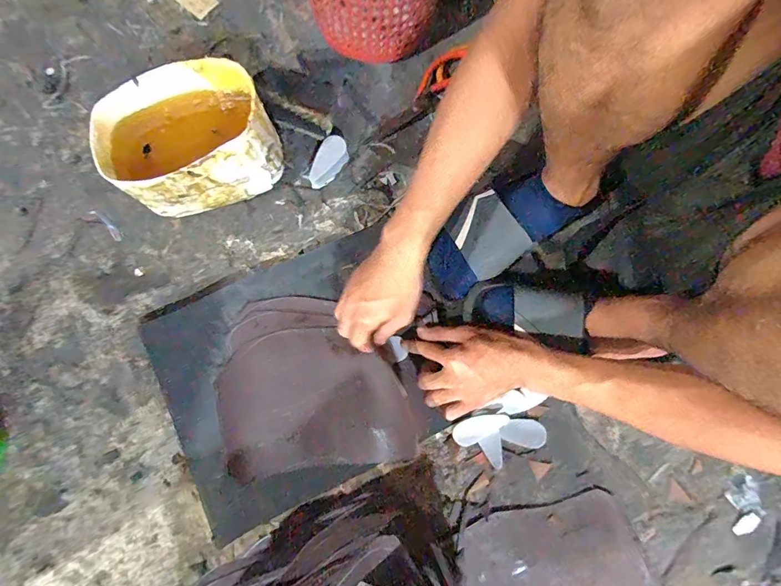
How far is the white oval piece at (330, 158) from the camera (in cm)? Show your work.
Edge pixels: (341, 137), (315, 189)
Physical size ≈ 8.3 cm
Size in pixels = √((341 - 315)² + (189 - 137)²) = 58 px
Focal length ≈ 390 px
Distance = focal length × physical size / size in pixels = 390 × 8.3 / 58 = 55.8 cm
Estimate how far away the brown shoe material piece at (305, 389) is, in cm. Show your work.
Edge pixels: (217, 410), (415, 410)
Physical size ≈ 25.5 cm
Size in pixels = 415 - 217 = 198 px
Distance = focal length × physical size / size in pixels = 390 × 25.5 / 198 = 50.2 cm
